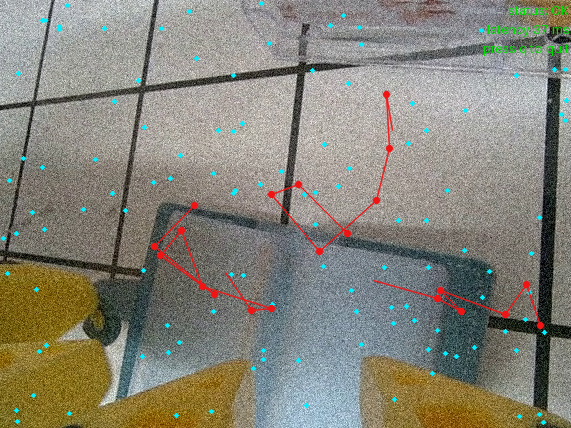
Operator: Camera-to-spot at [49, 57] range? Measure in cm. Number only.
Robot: 29.4
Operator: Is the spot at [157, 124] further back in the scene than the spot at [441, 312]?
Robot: yes
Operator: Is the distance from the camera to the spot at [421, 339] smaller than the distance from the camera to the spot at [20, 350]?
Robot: no
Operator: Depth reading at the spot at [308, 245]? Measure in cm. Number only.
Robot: 16.8
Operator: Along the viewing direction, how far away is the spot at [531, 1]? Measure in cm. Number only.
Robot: 14.4
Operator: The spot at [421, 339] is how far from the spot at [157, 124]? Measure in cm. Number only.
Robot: 17.1
